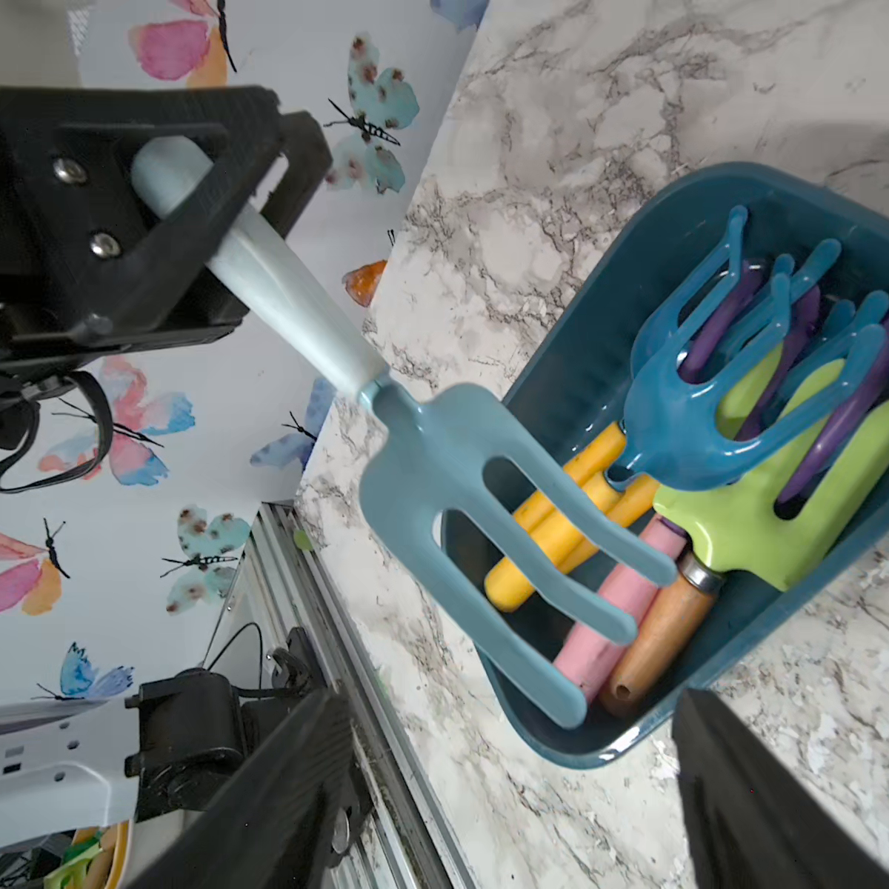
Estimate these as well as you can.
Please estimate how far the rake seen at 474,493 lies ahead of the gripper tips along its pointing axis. 67 millimetres
